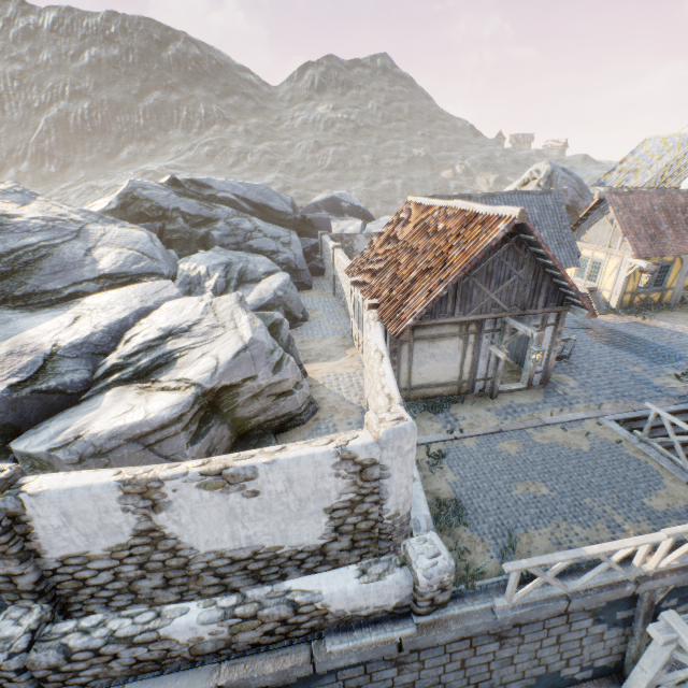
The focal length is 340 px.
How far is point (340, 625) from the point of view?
580cm

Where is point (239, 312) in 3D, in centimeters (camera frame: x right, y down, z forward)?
(-326, -99, 1071)

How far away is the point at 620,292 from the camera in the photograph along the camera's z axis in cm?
1783

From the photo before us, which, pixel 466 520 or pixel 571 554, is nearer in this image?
pixel 571 554

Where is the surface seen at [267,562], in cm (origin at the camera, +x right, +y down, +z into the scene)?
(-139, 395, 621)

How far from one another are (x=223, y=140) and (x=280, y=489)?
84985 mm

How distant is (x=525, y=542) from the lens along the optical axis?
7078 mm

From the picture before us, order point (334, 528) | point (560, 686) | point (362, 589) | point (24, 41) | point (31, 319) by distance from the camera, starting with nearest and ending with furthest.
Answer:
1. point (362, 589)
2. point (334, 528)
3. point (560, 686)
4. point (31, 319)
5. point (24, 41)

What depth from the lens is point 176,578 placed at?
596 centimetres

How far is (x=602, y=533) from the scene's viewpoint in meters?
7.20

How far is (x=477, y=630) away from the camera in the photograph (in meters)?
5.96

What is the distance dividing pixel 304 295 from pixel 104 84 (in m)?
87.1

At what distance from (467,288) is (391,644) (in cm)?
812

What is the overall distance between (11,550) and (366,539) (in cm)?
542

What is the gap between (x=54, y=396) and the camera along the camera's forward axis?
28.0ft

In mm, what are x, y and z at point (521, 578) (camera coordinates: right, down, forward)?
(3303, 4361, 6387)

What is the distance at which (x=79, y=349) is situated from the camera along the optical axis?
9664 millimetres

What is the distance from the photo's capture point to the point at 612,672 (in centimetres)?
736

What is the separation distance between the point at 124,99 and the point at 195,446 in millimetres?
95921

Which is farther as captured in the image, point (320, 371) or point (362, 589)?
point (320, 371)

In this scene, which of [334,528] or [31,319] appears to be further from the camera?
[31,319]

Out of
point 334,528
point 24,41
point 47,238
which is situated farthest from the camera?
point 24,41

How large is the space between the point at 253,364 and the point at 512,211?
25.2 feet
